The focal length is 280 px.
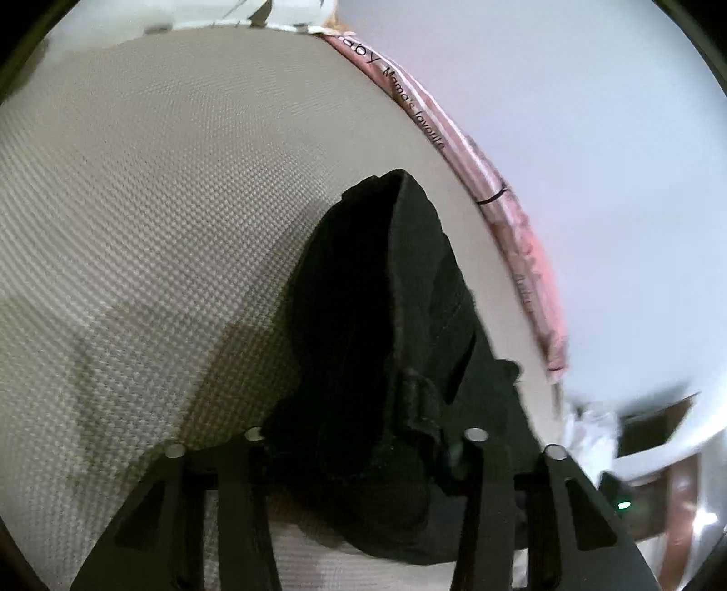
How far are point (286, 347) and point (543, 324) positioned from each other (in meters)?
0.656

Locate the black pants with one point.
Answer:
(390, 318)

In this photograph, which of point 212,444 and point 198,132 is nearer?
point 212,444

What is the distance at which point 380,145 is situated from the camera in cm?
26.7

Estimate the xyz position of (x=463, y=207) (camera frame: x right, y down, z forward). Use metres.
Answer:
(0.153, -0.154, 0.401)

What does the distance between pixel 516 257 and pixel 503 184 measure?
0.491 feet

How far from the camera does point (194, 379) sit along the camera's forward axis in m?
0.093

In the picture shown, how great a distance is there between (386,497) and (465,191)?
47.1 cm

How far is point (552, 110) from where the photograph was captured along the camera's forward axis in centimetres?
39.1

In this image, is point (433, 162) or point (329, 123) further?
point (433, 162)

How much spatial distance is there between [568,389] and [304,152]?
1.419 m

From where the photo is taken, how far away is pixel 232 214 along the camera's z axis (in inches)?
4.92

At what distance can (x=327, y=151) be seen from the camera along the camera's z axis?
19.5 centimetres

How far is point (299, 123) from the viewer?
180mm

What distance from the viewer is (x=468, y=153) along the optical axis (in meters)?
0.384

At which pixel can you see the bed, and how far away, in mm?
(159, 204), 95 mm

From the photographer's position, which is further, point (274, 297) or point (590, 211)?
point (590, 211)

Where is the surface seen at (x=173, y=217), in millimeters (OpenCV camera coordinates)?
(-87, -40, 100)

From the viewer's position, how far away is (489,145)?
511mm
